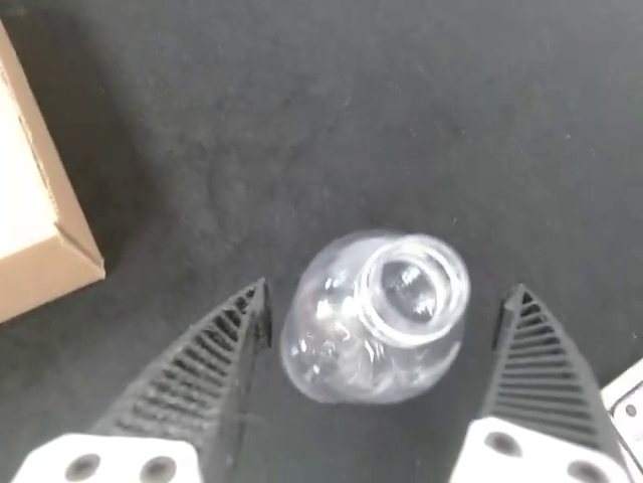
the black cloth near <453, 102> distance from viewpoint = 23.4 cm
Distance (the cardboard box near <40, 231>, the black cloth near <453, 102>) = 19.3 cm
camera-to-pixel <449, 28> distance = 24.9 cm
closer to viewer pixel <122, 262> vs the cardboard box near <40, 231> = the cardboard box near <40, 231>
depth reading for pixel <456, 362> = 19.2 cm
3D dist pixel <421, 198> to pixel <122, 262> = 13.5 cm
